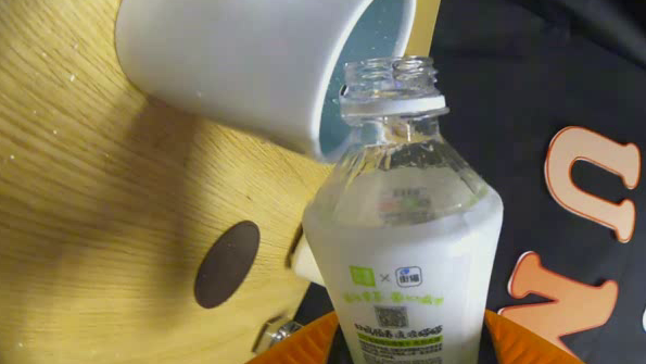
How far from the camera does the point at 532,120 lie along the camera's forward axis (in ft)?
2.404

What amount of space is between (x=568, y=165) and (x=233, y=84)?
0.845 m

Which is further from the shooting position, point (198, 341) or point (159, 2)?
point (198, 341)

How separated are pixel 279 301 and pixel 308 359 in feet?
1.390

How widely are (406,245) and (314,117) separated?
3.9cm

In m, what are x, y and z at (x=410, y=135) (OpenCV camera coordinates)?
(0.023, -0.014, 0.090)

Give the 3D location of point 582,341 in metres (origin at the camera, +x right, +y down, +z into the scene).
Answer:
(0.533, 0.426, 0.554)

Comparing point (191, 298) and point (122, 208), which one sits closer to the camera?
point (122, 208)

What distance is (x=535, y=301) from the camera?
0.596 meters

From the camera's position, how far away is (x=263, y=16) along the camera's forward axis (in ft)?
0.240

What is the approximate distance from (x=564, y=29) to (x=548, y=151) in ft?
1.677

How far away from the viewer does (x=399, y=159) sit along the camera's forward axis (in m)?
0.091

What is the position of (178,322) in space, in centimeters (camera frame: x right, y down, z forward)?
(-12.2, 12.4, 24.7)

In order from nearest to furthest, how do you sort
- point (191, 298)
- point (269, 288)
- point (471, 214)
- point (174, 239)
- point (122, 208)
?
1. point (471, 214)
2. point (122, 208)
3. point (174, 239)
4. point (191, 298)
5. point (269, 288)

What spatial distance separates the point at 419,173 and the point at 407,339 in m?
0.056

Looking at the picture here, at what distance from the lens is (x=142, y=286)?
0.628 feet

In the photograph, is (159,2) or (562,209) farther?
(562,209)

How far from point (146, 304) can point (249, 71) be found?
0.649 feet

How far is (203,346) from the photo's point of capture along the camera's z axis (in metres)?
0.308

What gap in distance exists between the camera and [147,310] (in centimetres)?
20.2

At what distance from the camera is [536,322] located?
582mm

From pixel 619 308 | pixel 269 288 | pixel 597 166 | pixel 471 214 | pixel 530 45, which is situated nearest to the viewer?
pixel 471 214

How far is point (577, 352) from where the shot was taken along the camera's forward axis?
0.548 meters
